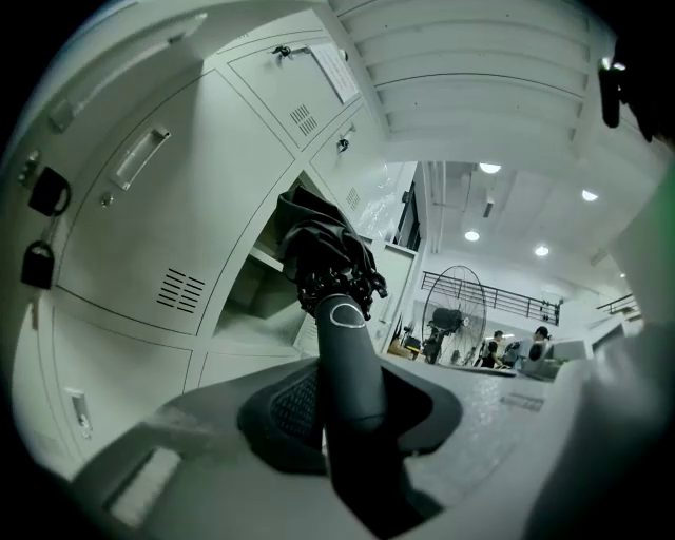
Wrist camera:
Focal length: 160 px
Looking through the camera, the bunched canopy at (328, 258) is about eleven centimetres away.
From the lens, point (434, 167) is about three hundred two centimetres away.
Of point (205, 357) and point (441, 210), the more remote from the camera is point (441, 210).
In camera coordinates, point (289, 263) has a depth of twelve centimetres.
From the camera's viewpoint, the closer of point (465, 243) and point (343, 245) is point (343, 245).
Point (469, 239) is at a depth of four hundred nineteen centimetres.
